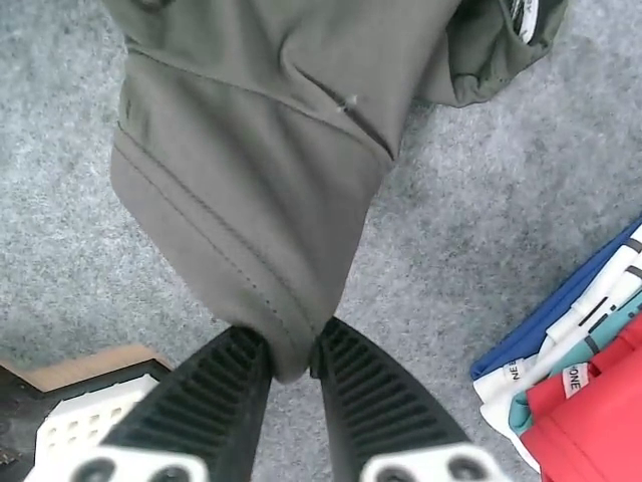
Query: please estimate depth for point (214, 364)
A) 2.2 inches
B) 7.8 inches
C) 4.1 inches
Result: C
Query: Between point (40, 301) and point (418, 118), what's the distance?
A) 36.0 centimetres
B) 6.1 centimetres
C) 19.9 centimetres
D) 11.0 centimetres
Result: C
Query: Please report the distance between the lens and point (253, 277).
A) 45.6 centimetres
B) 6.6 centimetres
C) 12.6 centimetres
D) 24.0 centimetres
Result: C
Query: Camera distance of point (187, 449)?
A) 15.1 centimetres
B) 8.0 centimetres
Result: B
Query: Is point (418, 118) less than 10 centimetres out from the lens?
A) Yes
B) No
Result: B
